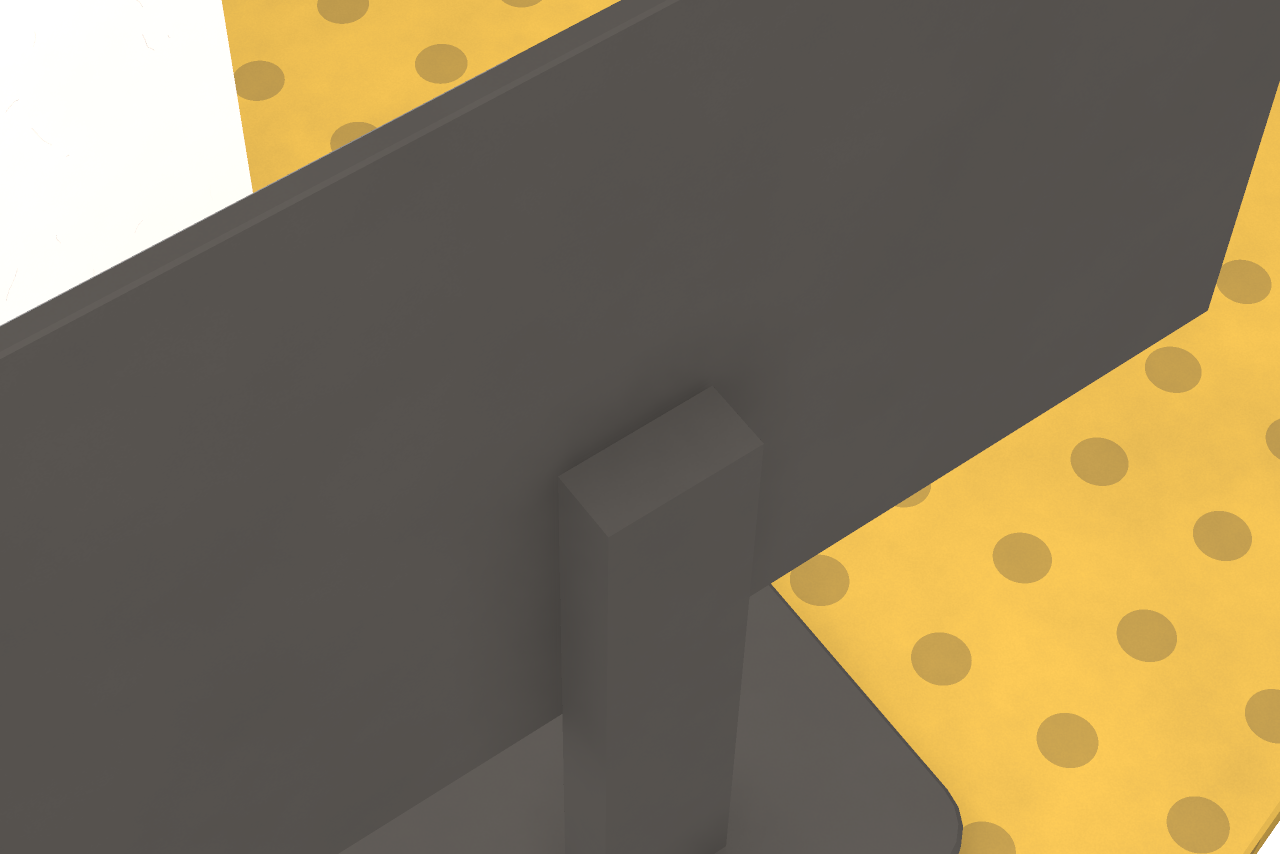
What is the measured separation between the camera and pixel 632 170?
701 mm

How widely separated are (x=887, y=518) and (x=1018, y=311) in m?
0.221

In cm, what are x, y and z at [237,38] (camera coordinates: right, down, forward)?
(-18.2, -17.6, 125.2)

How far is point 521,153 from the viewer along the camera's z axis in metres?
0.665

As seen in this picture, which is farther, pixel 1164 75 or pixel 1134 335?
pixel 1134 335

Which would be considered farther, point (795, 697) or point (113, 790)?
point (795, 697)

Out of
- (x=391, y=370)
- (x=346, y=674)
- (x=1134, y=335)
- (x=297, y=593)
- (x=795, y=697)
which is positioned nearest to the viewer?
(x=391, y=370)

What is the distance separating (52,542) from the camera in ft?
2.168

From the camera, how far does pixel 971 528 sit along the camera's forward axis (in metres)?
1.112

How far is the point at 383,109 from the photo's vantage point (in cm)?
123.0

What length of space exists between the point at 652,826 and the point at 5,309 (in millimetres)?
298

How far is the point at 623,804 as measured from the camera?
93.0 cm

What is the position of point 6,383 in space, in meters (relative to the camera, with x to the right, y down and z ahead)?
(-0.139, -0.010, 0.606)

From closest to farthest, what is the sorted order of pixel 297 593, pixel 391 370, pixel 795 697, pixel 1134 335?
pixel 391 370 → pixel 297 593 → pixel 1134 335 → pixel 795 697

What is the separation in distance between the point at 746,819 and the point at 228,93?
32.9 cm

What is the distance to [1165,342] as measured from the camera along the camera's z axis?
3.822ft

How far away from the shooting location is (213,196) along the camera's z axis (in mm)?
1043

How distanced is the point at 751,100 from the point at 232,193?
0.386 m

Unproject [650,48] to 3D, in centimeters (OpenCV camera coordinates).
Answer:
(0.3, -9.1, 66.7)

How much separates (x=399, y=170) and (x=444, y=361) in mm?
84

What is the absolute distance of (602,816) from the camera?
0.932m

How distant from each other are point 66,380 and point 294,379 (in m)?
0.071

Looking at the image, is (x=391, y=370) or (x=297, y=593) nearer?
(x=391, y=370)
